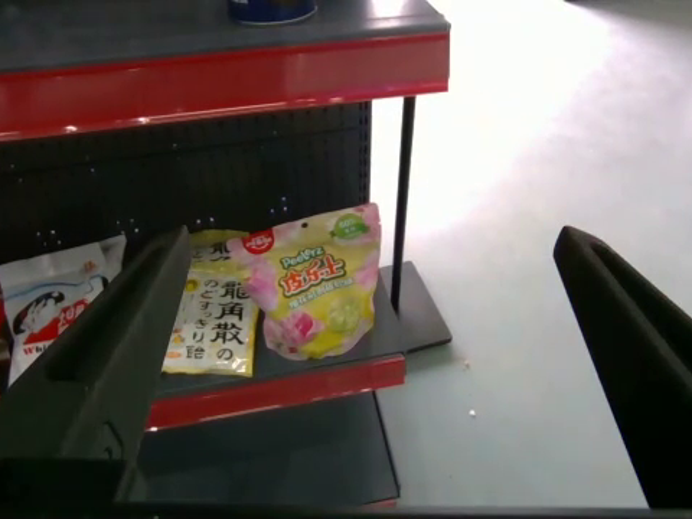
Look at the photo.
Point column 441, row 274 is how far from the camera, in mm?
Looks like 1389 millimeters.
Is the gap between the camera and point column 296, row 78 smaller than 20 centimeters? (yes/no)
no
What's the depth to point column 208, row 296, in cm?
The camera is 68.0 centimeters from point column 208, row 296.
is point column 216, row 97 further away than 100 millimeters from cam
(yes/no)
yes
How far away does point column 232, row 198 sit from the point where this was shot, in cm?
Looks like 76.7 centimeters.
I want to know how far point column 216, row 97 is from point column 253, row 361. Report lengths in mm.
Estimated: 395 millimeters.
